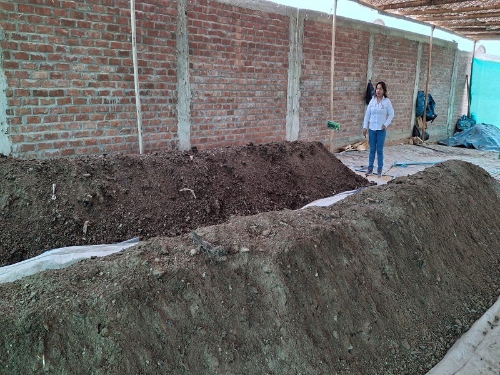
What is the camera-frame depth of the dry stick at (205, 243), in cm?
216.5
